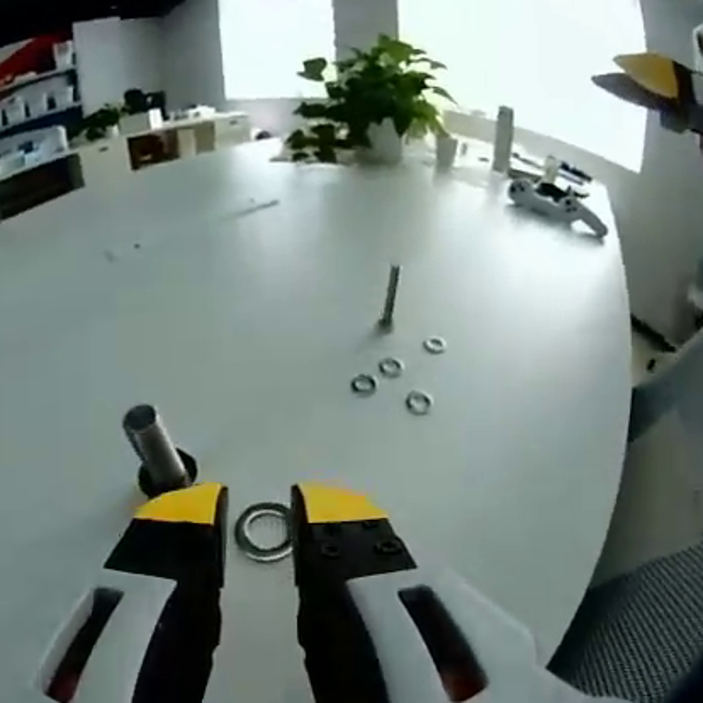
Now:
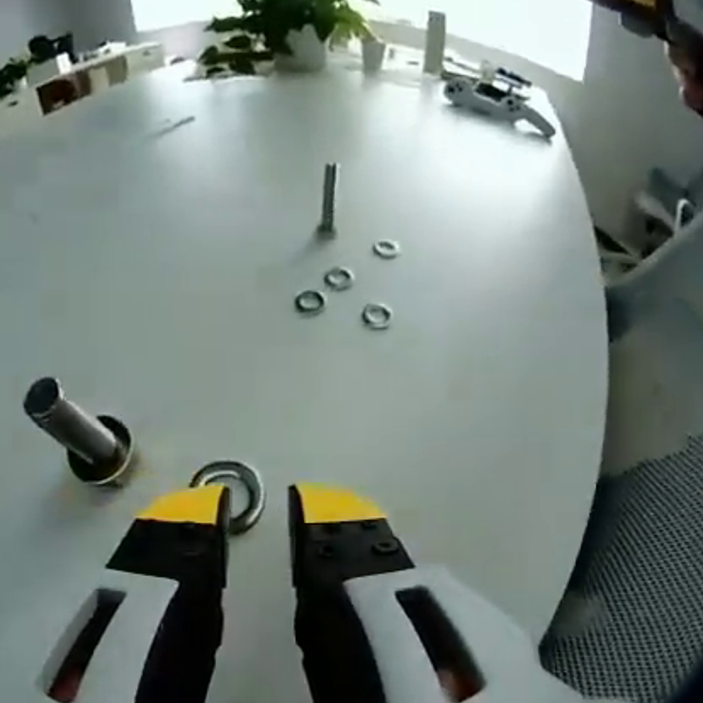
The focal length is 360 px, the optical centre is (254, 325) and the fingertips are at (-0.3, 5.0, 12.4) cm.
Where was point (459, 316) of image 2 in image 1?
[489, 408]
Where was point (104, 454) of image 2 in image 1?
[173, 478]
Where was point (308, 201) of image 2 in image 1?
[371, 294]
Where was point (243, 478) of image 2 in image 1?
[283, 516]
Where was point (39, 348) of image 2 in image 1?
[107, 378]
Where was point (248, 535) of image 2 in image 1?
[275, 565]
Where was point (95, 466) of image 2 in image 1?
[158, 486]
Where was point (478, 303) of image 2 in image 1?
[508, 398]
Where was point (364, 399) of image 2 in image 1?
[396, 468]
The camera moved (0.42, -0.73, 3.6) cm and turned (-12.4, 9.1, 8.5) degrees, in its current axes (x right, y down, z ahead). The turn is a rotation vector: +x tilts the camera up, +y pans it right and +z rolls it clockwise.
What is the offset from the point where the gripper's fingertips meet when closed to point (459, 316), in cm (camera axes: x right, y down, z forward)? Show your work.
Same point in image 1: (489, 408)
Lens distortion: too large to triangulate
Depth by eye: about 20.6 cm
Right of the camera: about 13.3 cm
Down from the camera: about -0.6 cm
Offset = (right, down, depth) - fingertips = (13.3, -0.6, 20.6) - (-0.3, 5.0, 12.4) = (13.6, -5.6, 8.2) cm
Between the fingers? no
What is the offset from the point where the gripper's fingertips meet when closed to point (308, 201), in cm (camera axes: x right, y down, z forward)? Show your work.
Same point in image 1: (371, 294)
Lens distortion: small
With the camera's turn undone = (371, 294) rotated by (12.4, -9.1, -8.5) degrees = (303, 202)
Parallax in x = 303 - 308 = -5 px, too small to triangulate
Depth by eye: about 29.7 cm
Right of the camera: about 4.7 cm
Down from the camera: about -10.8 cm
Offset = (right, down, depth) - fingertips = (4.7, -10.8, 29.7) - (-0.3, 5.0, 12.4) = (5.0, -15.8, 17.3) cm
Between the fingers? no
